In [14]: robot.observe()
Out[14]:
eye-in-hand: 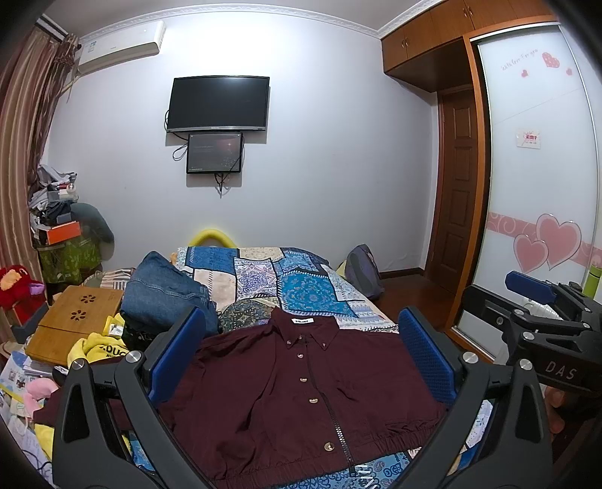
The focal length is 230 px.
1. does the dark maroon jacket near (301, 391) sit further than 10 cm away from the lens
Yes
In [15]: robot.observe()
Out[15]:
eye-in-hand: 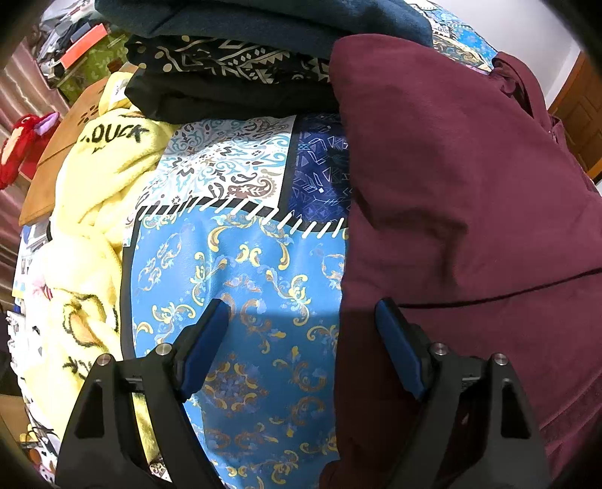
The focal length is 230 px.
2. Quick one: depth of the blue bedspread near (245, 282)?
12.1 cm
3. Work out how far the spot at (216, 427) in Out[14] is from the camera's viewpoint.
25.1 cm
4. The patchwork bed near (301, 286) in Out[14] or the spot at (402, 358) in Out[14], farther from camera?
The patchwork bed near (301, 286) in Out[14]
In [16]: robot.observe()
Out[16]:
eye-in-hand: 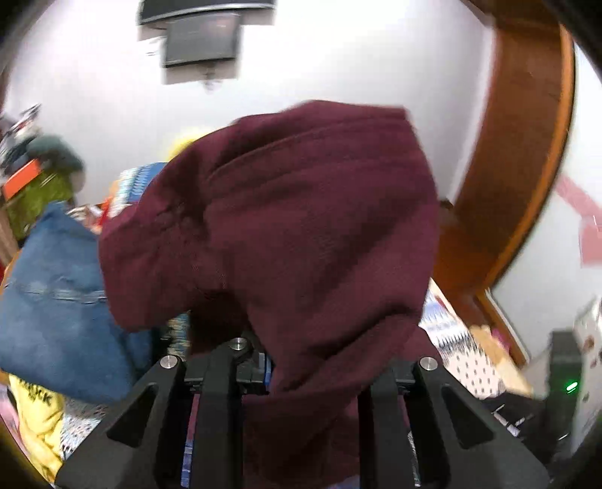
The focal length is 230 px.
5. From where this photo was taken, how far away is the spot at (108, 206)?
38.7 cm
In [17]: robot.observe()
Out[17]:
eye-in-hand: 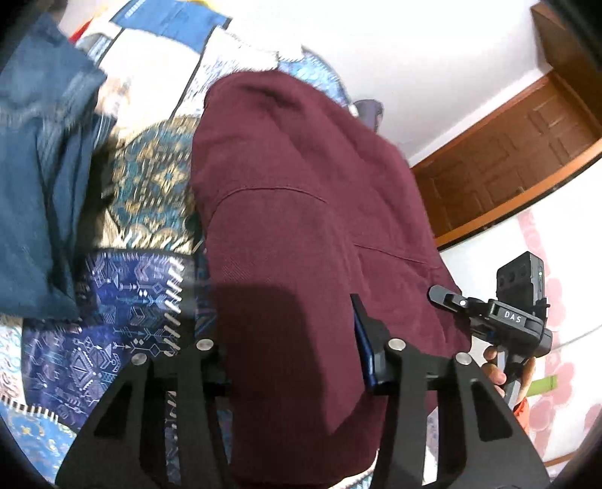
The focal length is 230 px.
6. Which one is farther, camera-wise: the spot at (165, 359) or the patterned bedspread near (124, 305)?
The patterned bedspread near (124, 305)
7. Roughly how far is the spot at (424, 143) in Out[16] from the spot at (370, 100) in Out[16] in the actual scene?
57.7 cm
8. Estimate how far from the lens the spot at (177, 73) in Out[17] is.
25.2 cm
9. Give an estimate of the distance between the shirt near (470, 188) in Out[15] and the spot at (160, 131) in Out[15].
24.0 cm
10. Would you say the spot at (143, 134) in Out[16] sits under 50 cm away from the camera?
No
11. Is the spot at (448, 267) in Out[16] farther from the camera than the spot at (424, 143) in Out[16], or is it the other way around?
The spot at (424, 143) in Out[16]
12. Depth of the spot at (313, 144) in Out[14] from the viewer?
163.2 cm
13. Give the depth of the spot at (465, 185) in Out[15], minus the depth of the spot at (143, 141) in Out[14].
-116.6 cm
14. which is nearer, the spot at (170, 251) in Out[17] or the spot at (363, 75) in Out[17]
The spot at (170, 251) in Out[17]
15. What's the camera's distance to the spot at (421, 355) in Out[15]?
6.7 cm
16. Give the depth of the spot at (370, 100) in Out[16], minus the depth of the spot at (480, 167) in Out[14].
23.1 cm
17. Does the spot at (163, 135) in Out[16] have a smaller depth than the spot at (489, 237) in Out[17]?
No
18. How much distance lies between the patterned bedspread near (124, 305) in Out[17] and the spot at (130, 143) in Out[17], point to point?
17.1 cm
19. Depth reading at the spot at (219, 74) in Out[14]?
126.9 cm
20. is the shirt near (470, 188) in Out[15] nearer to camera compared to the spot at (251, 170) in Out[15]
Yes
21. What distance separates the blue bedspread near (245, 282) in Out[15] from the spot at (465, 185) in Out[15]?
12.0 cm
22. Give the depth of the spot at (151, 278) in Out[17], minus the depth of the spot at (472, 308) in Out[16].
-83.3 cm
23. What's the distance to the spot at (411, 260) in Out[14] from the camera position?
225.3 cm
